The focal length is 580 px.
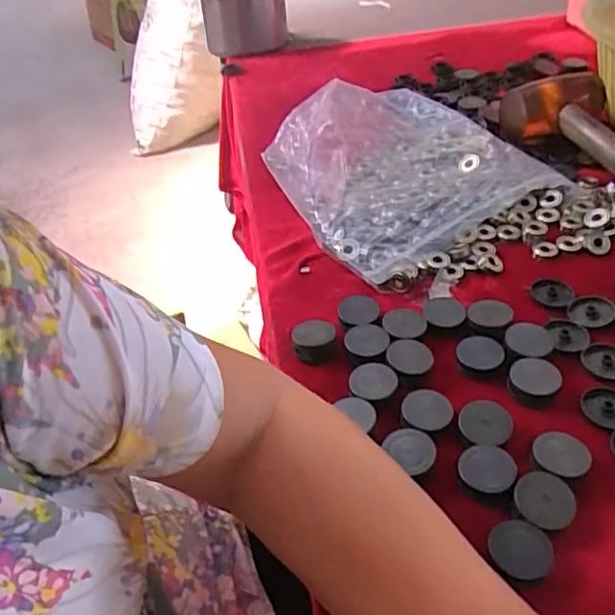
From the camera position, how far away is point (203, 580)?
41.1 cm

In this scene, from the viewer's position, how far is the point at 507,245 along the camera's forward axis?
51.7 cm

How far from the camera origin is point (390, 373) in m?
0.405

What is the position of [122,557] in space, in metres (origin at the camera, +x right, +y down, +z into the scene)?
(-0.093, 0.125, 0.291)

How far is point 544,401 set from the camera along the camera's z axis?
38.9 cm

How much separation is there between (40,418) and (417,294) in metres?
0.329

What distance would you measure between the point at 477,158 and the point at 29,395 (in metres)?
0.475

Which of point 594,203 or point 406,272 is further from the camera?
point 594,203

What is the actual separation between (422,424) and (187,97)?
6.434 feet

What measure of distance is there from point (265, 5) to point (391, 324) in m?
0.773

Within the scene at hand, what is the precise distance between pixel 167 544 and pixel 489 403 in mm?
241

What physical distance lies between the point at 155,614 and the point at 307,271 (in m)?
0.295

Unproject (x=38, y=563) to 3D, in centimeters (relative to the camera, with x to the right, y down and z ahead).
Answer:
(-11.2, 10.7, 24.2)

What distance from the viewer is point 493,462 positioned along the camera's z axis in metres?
0.354

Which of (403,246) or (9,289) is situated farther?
(403,246)

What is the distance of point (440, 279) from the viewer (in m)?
0.490

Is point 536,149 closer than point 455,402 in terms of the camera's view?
No

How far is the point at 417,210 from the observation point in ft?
1.730

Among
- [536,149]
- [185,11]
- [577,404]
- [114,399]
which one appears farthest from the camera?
[185,11]

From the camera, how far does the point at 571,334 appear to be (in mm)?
431

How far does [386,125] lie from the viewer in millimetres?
667

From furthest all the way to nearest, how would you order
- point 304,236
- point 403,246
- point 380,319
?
point 304,236
point 403,246
point 380,319

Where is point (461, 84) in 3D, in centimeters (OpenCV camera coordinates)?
(19.9, -28.8, 75.2)
